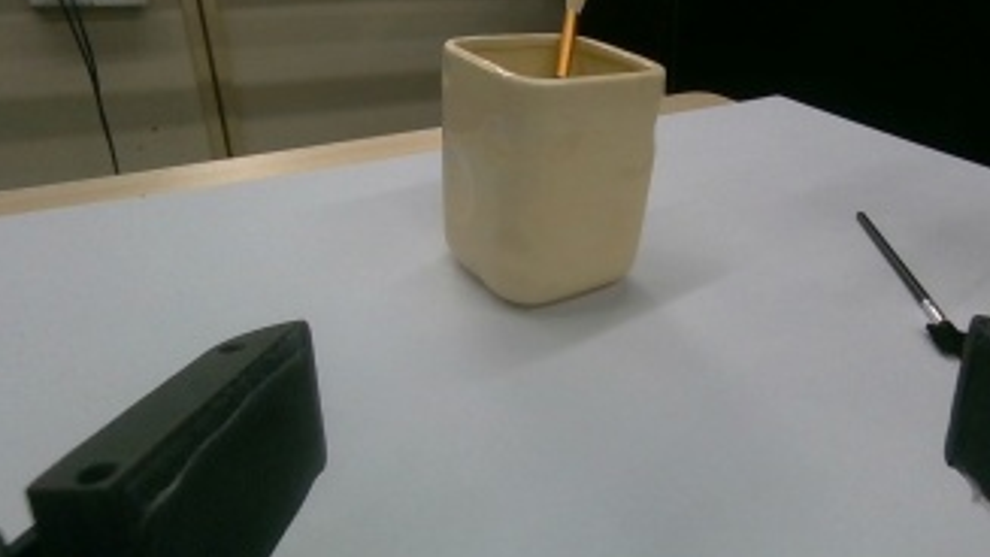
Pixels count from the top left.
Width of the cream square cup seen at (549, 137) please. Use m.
Probably around 0.099 metres.
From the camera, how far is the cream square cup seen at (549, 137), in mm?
It's 265 millimetres away.
